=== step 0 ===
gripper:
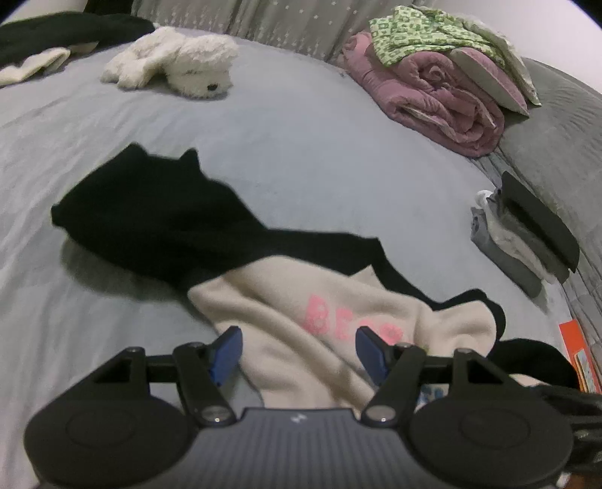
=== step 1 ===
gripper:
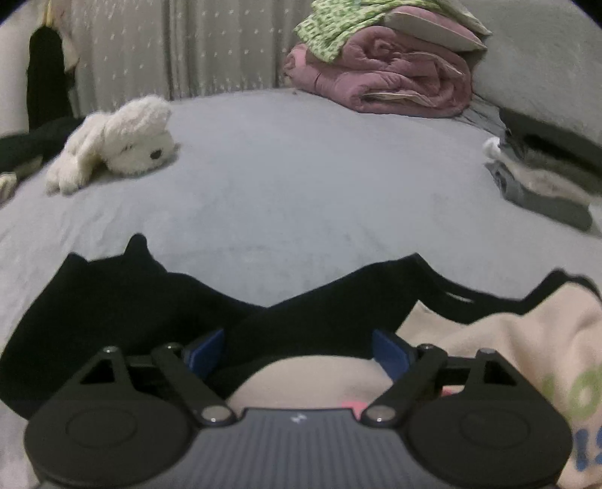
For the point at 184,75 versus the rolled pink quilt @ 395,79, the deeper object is the point at 184,75.
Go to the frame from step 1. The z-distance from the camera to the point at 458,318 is 16.2 cm.
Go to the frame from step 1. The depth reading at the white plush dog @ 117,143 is 32.8 cm.
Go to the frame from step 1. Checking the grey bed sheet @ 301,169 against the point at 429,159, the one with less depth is the grey bed sheet @ 301,169.
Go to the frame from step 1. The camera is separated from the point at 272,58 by 178.7 cm.
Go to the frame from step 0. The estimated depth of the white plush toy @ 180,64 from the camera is 35.1 cm.
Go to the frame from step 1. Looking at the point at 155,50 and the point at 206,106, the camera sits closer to the point at 206,106.
